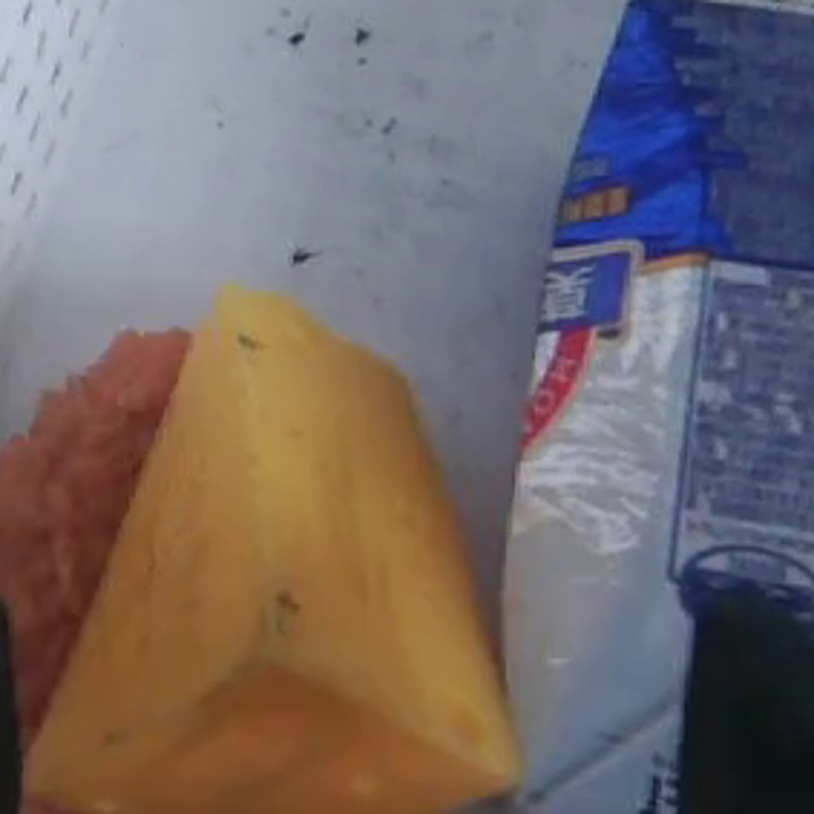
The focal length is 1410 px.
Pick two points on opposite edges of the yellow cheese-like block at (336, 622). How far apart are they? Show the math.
Physical size ≈ 4.7 cm
Endpoints: (121, 537), (498, 686)
Size in pixels = √((498 − 121)² + (686 − 537)²) = 405 px
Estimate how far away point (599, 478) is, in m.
0.16
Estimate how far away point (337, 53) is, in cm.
23.1
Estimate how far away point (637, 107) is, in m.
0.18
